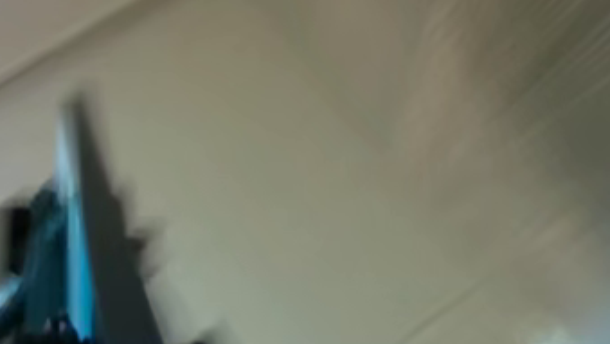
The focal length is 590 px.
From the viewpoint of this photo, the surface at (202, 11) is 90.1cm away.
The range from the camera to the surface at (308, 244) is 85.1cm.
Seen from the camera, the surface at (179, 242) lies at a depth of 85.8cm.
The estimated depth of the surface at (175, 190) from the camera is 86.7cm.
